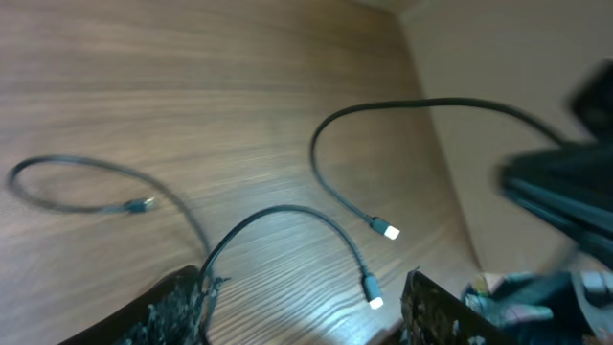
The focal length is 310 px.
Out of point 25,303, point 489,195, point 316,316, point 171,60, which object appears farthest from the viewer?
point 489,195

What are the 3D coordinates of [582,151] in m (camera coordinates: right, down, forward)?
(0.127, -0.010, 0.142)

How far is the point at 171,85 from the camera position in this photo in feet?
1.414

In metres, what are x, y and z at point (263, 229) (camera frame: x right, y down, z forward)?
(-0.065, 0.085, 0.471)

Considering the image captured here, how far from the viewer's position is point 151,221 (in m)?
0.376

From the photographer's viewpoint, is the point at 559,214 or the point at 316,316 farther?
the point at 316,316

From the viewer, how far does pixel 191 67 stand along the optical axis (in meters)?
0.455

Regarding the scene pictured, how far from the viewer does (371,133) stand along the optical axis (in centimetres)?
69.5

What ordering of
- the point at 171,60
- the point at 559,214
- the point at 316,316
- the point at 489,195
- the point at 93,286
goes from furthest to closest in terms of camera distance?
1. the point at 489,195
2. the point at 316,316
3. the point at 171,60
4. the point at 93,286
5. the point at 559,214

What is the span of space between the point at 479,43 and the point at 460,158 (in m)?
0.302

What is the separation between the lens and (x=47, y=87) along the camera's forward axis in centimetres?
34.1

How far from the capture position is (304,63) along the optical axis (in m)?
0.610

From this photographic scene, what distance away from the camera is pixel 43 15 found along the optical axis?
0.354m

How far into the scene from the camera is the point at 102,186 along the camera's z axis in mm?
352

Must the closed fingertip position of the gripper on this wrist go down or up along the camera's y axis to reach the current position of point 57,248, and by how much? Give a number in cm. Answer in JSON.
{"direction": "down", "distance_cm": 4.3}

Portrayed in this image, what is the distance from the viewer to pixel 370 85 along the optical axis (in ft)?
2.420

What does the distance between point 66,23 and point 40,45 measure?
42mm

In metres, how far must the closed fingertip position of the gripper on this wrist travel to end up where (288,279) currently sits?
0.406

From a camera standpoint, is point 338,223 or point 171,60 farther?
point 338,223

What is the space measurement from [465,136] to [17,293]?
92.9 cm

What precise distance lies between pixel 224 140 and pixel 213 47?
0.153 metres

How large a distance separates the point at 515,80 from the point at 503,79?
28 mm

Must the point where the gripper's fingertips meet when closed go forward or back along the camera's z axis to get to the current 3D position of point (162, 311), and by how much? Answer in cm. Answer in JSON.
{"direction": "back", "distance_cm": 2.6}

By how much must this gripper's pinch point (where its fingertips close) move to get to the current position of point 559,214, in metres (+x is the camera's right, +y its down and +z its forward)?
(0.115, -0.015, 0.043)

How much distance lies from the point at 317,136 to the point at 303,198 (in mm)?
129

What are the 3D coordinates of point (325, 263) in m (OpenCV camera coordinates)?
(0.031, 0.153, 0.531)

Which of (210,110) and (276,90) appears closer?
(210,110)
